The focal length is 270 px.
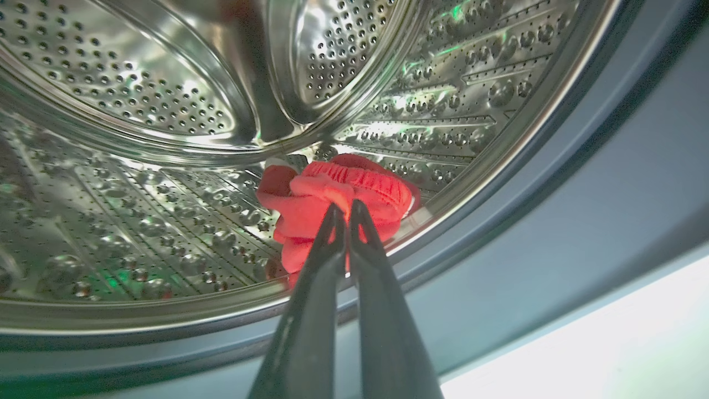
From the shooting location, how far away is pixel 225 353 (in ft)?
0.562

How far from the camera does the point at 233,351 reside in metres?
0.174

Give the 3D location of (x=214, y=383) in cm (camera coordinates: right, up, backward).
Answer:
(-8.1, -11.3, -15.5)

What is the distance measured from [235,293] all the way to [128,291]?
0.219 feet

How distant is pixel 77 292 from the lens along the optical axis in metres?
0.150

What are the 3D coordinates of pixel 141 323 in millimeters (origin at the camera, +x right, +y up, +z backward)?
(-126, -80, -158)

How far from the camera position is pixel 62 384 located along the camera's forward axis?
0.116 metres

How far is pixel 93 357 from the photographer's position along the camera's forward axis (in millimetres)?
132

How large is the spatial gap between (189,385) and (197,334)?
0.030m

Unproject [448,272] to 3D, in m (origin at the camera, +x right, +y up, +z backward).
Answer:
(0.061, -0.051, -0.171)

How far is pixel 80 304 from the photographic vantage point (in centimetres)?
14.6

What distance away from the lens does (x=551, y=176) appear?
0.152 m

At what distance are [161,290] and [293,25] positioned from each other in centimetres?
34.0

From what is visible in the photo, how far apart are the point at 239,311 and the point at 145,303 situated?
0.058 metres

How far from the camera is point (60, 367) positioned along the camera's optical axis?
12.0 cm

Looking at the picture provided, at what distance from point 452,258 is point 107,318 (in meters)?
0.207

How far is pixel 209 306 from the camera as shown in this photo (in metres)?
0.189
